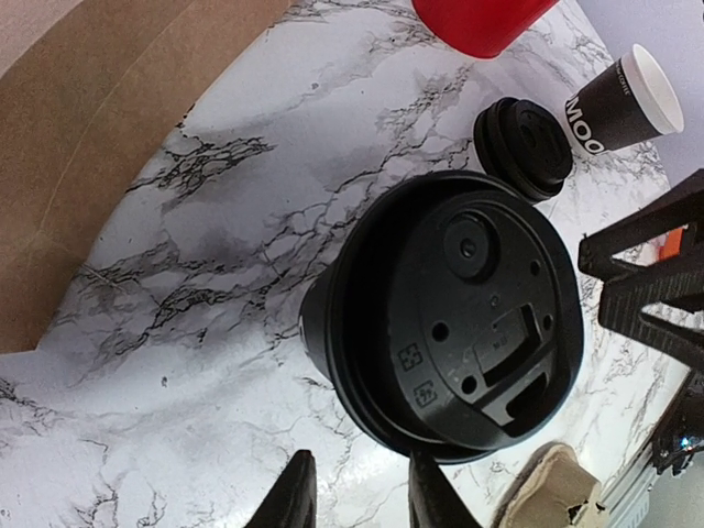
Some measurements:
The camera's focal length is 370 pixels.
- the cup at (629,107) forward offset from the fingertips along the approach axis: 21.1 cm.
- Wrist-cam up/down from the gripper axis toward the cup at (629,107): Up.
- sideways alignment to the cup at (629,107): 22.8 cm right.
